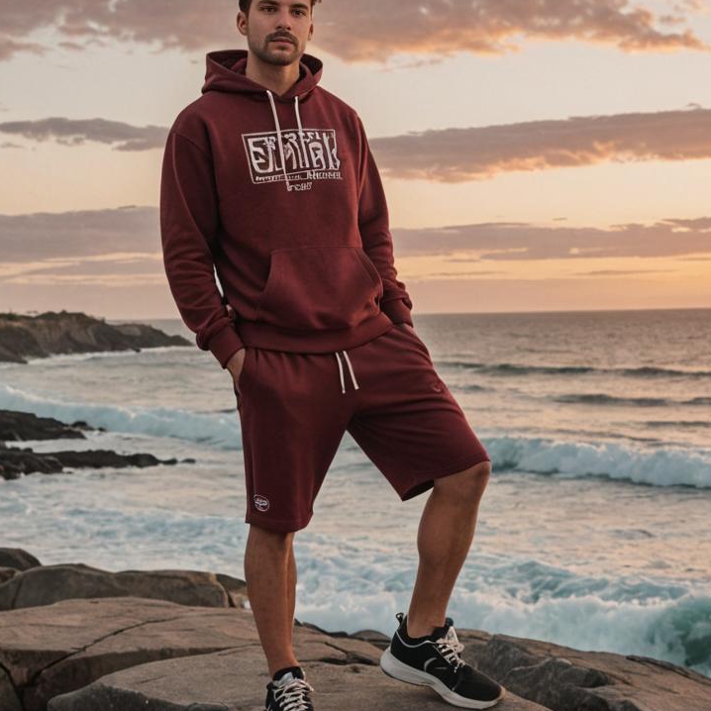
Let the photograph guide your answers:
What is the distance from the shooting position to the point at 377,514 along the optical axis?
16.2 metres

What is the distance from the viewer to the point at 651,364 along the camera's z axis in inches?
2271

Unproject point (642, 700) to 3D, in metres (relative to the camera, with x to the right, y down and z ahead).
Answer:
(1.25, 1.50, 4.56)

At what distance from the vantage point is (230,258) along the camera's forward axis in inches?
149

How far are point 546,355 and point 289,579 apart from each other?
6582cm

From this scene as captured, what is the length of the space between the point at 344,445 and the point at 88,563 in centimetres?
1240

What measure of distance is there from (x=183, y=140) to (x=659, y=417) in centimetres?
3196

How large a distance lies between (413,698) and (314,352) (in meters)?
1.43

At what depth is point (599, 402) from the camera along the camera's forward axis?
1515 inches

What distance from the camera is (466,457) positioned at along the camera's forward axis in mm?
3780

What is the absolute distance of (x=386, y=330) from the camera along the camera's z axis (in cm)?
389

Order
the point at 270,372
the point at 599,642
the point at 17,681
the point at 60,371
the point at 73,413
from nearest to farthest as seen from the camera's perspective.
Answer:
the point at 270,372 → the point at 17,681 → the point at 599,642 → the point at 73,413 → the point at 60,371

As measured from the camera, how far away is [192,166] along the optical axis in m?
3.67

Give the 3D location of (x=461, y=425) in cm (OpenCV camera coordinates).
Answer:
(39, 26, 382)

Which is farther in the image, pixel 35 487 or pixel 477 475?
pixel 35 487

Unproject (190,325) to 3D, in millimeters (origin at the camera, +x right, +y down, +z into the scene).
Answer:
(-565, -105, 3556)

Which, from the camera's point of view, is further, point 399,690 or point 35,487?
point 35,487

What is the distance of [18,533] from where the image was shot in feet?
49.2

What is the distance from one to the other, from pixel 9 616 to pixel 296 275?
11.4 ft

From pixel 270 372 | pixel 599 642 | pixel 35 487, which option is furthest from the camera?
pixel 35 487

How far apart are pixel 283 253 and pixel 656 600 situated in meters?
8.70

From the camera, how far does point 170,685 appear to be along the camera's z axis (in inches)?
178
